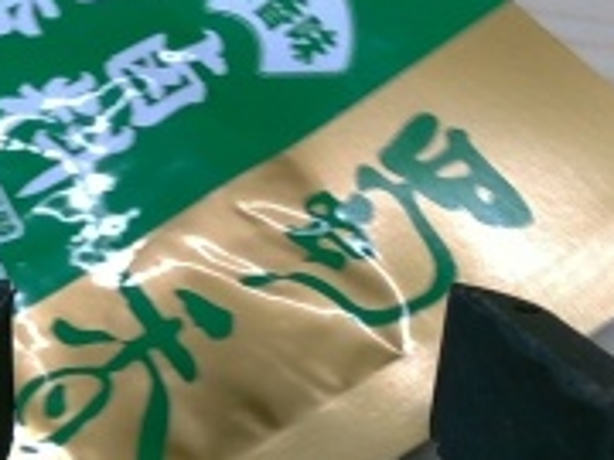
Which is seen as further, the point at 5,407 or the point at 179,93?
the point at 179,93

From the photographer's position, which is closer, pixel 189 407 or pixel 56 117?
pixel 189 407

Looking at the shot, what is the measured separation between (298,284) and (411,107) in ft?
0.133

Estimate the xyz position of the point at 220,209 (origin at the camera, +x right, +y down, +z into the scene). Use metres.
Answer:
(-0.017, -0.004, 0.140)

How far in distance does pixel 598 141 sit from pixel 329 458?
0.073 m

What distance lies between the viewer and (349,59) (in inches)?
5.96

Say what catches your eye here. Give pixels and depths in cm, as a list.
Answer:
- packet (148, 86): 15.1 cm

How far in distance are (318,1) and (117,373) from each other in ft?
0.279

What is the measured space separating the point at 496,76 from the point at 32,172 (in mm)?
90

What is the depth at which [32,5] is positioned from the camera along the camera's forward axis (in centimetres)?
15.9

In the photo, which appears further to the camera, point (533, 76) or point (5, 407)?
point (533, 76)

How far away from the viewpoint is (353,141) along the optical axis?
0.145 m

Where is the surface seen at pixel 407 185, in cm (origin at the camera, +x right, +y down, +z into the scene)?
(1.7, -0.8, 14.1)

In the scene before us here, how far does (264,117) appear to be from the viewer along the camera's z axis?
0.484ft

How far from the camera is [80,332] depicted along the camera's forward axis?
0.131 metres

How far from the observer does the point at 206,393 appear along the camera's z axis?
127mm

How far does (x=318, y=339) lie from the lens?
0.429ft

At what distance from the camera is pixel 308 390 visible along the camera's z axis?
0.128 m
